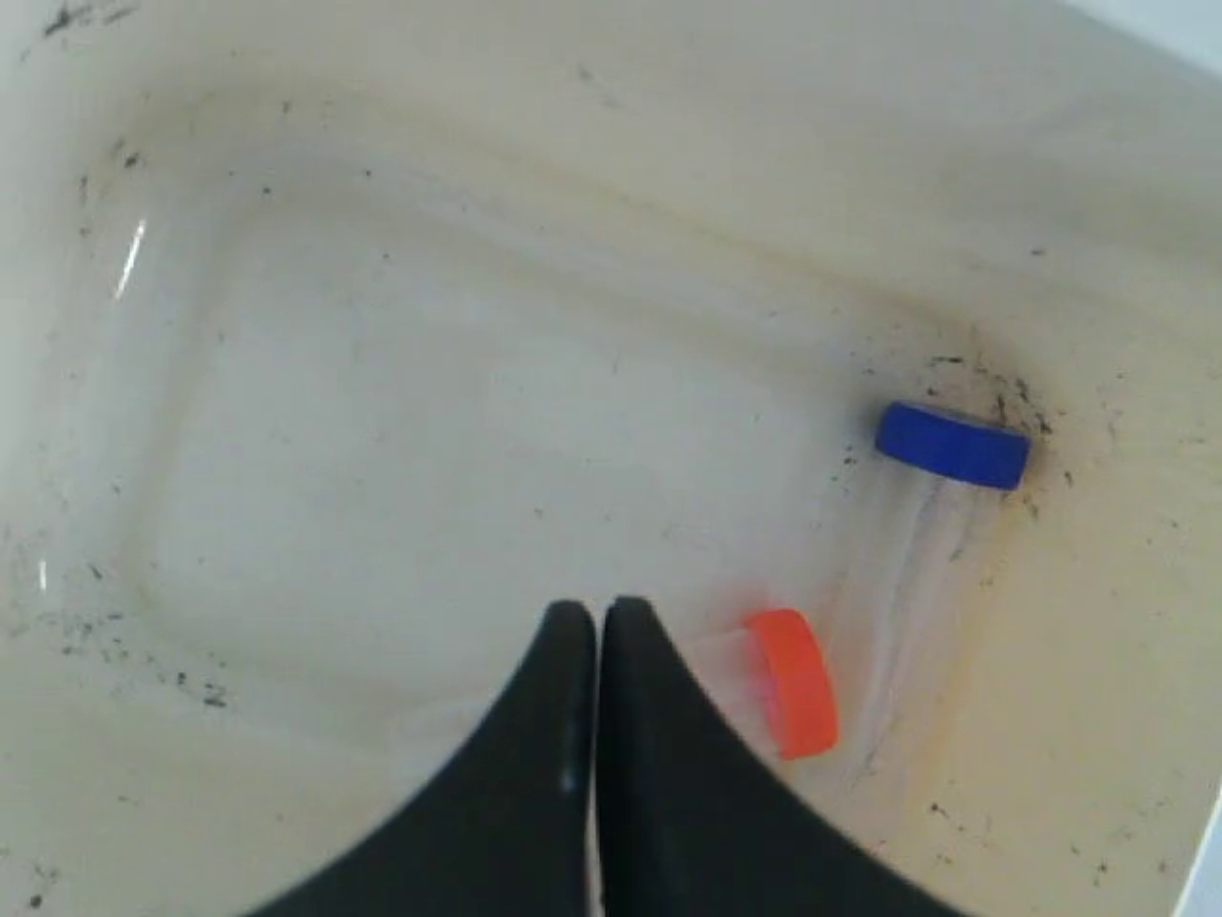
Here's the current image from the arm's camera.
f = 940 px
Q: length the blue screw cap at 951,446 please
I need it in centimeters. Just the number.
A: 3.7
Q: Width of the blue screw cap at 951,446 greater than 4 cm? Return a boolean.
A: False
Q: Find the true width of the orange-red screw cap at 783,682. I need it in centimeters. Just the number.
A: 1.8
Q: I'd like the real length of the orange-red screw cap at 783,682, please. I need it in centimeters. Just the number.
A: 3.9
